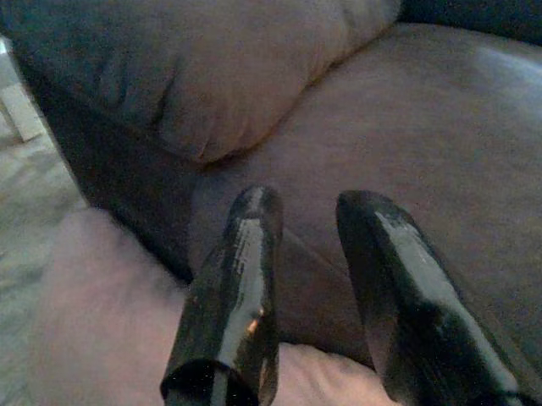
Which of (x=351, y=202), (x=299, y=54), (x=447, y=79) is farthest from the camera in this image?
(x=447, y=79)

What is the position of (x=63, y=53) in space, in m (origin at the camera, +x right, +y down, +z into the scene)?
(-0.124, -0.088, 0.206)

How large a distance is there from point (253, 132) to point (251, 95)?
0.025 meters

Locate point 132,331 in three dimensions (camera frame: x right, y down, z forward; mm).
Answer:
(-134, 129, 332)

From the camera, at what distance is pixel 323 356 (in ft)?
0.888

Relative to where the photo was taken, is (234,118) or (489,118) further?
(489,118)

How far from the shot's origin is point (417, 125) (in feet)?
0.987

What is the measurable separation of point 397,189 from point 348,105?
0.344ft

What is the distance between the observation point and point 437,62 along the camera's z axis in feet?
1.267

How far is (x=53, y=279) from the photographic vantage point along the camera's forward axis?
38.5cm

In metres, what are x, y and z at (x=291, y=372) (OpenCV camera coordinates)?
(0.017, 0.140, 0.274)

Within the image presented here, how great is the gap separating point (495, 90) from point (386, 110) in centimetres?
12.6

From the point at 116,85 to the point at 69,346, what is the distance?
0.277 metres

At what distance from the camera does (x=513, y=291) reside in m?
0.215

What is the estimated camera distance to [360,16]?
367 millimetres

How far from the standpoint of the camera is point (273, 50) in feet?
0.799

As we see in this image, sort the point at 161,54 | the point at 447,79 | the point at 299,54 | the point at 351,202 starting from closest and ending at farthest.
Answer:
the point at 351,202 < the point at 161,54 < the point at 299,54 < the point at 447,79

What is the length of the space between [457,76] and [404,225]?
363 mm

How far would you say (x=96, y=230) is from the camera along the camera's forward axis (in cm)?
41.5

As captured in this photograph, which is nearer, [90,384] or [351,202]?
[351,202]

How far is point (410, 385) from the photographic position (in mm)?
60

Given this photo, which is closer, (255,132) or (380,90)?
(255,132)

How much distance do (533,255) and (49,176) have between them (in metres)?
0.987
